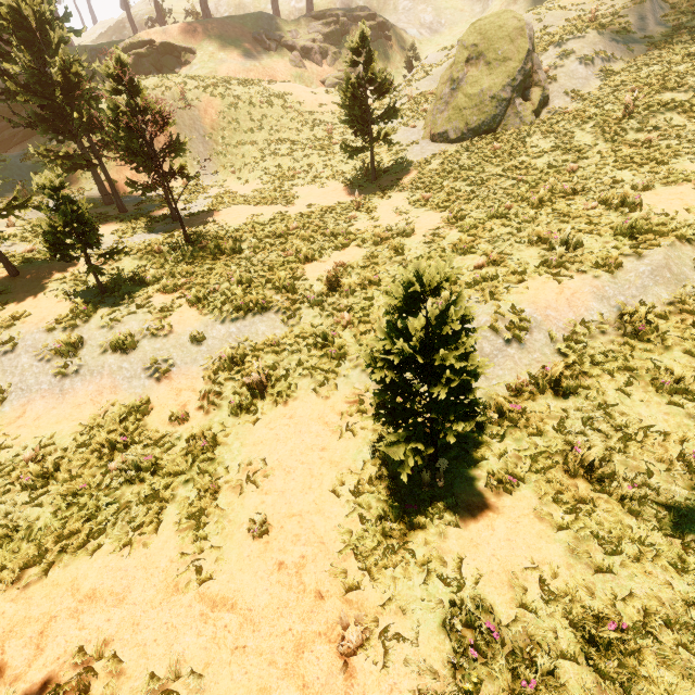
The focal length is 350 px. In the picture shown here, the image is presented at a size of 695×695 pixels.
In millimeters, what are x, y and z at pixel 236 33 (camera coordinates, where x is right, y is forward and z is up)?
(-10650, 33250, 30081)

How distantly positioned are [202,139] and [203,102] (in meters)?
2.35

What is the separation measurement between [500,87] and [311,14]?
32.0 metres

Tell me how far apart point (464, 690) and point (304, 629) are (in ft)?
6.34

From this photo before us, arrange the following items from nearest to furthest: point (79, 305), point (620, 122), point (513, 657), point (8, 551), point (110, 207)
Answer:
1. point (513, 657)
2. point (8, 551)
3. point (79, 305)
4. point (620, 122)
5. point (110, 207)

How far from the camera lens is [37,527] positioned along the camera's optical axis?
628 cm

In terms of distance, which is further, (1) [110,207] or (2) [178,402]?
(1) [110,207]

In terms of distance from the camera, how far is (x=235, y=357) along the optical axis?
30.0ft

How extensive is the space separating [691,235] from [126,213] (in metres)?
23.4

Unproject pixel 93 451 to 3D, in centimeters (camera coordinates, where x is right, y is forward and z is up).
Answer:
(-551, 755, -225)

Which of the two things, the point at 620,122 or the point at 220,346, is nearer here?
the point at 220,346

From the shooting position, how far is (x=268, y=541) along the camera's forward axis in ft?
17.9

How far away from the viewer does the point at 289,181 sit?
20672 millimetres

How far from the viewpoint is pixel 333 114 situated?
82.3ft

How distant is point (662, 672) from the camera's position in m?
3.48

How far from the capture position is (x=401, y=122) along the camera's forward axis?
21.7 meters

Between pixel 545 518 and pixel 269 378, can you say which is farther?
pixel 269 378

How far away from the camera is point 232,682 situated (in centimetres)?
411

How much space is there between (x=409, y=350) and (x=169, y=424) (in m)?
6.43

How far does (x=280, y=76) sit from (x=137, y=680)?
134ft

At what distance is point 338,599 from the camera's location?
4.62m

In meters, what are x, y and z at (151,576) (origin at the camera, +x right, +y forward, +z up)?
(-2.99, 5.30, -3.49)

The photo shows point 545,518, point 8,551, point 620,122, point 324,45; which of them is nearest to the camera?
point 545,518
